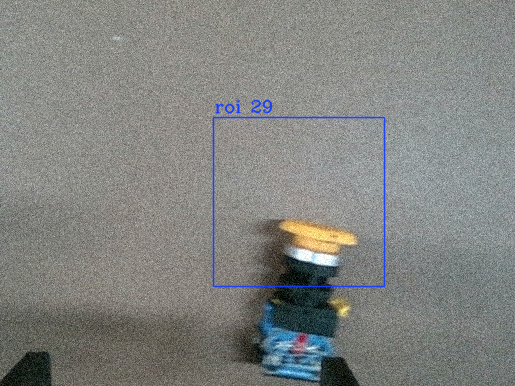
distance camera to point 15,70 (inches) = 8.9
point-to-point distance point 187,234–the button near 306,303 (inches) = 2.8
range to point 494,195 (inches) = 10.9
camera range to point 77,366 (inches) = 9.1
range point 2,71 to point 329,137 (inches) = 6.9
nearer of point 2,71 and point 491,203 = point 2,71
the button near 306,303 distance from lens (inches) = 8.9
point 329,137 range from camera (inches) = 10.2
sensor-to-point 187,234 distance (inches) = 9.6
